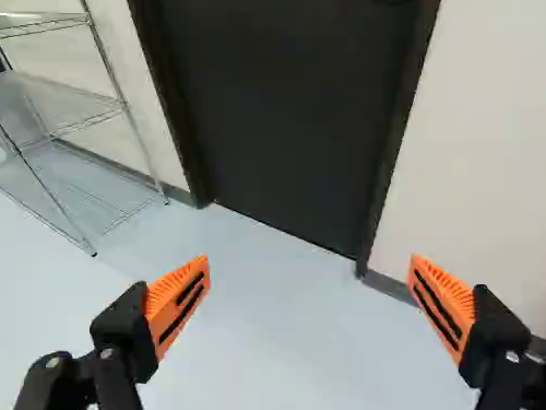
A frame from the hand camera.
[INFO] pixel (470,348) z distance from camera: 9.7 centimeters
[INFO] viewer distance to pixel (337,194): 97.3 centimeters
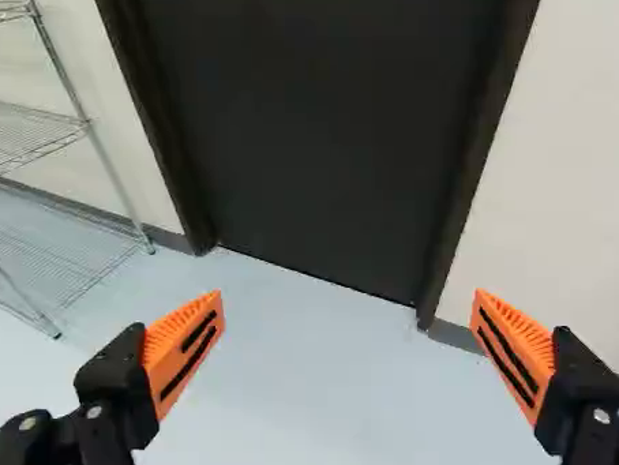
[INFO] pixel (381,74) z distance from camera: 68.9 centimeters
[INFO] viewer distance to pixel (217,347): 108.2 centimeters
